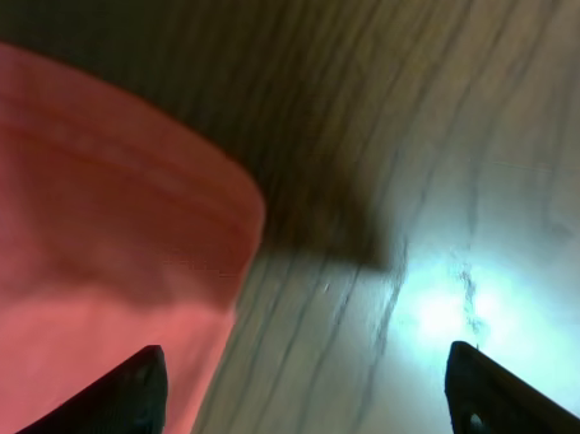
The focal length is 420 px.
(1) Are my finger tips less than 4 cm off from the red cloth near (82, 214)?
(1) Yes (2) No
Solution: 2
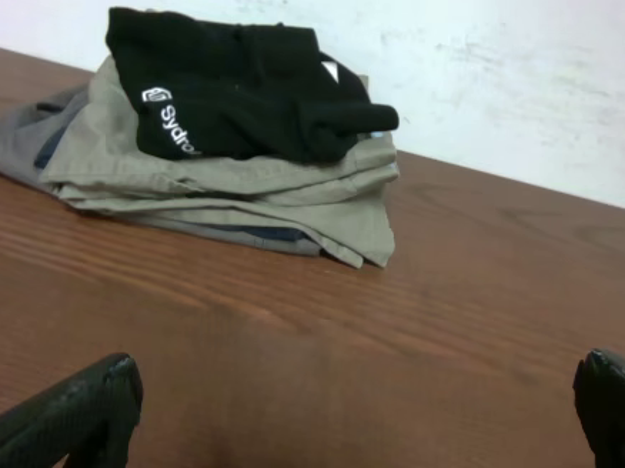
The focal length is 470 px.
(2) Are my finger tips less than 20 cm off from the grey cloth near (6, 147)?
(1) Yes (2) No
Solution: 2
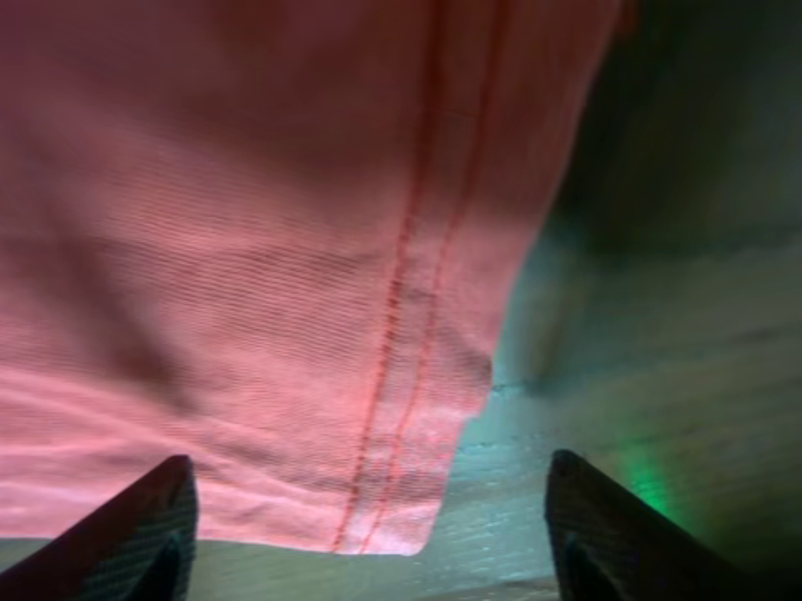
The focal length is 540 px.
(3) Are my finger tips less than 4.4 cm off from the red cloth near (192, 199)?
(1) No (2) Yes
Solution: 1
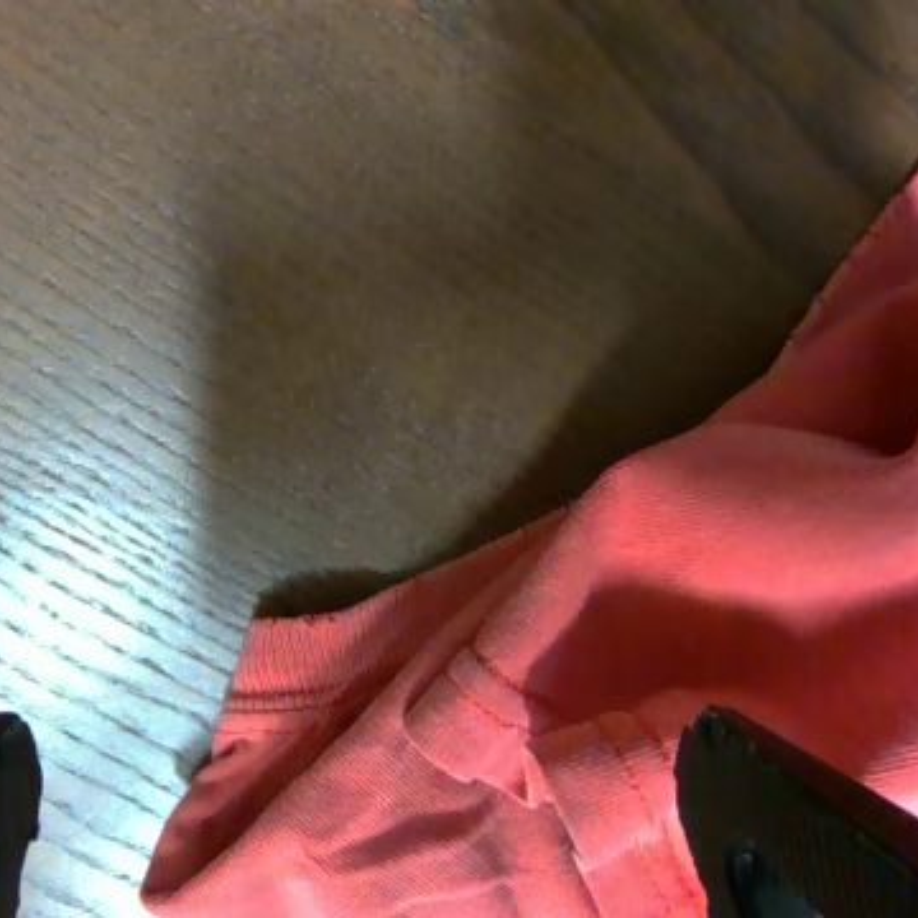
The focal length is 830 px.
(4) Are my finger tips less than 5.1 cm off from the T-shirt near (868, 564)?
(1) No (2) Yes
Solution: 1
